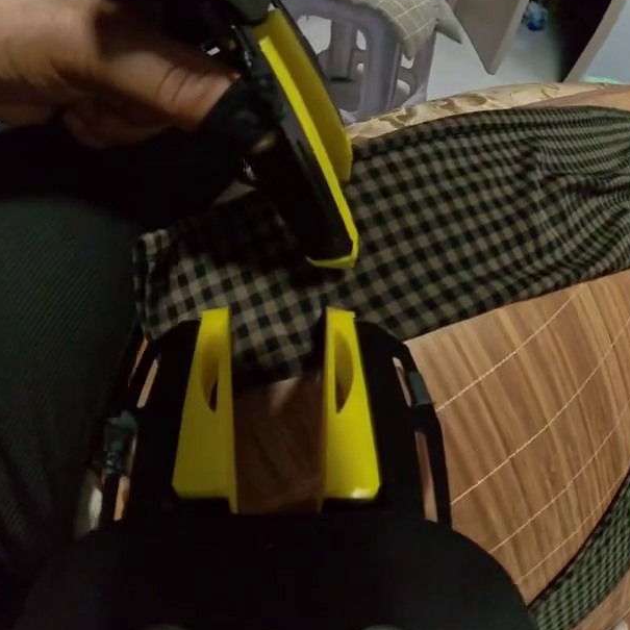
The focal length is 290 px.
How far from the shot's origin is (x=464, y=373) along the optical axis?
0.172m

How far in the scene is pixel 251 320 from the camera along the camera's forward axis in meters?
0.170

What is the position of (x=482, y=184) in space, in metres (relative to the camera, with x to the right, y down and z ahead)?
(0.125, -0.095, 0.186)

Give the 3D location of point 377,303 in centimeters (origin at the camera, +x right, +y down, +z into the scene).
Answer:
(3.7, -0.7, 17.3)

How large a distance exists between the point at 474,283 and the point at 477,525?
0.532 feet

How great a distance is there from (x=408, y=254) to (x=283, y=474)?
154 millimetres

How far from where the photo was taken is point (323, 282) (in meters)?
0.175

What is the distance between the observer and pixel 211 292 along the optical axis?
6.81 inches

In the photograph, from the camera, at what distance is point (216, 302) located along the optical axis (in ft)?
0.563

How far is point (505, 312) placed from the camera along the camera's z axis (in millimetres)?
178

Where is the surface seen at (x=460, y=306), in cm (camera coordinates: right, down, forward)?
(9.2, -0.6, 17.3)

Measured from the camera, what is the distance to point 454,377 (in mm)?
171

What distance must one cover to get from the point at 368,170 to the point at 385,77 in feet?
2.007

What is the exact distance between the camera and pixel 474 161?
18.9cm

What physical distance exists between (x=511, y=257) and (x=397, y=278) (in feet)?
0.292

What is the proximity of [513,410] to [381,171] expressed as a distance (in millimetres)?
185

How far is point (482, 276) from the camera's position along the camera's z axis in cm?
17.6

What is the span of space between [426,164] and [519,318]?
12.5 cm
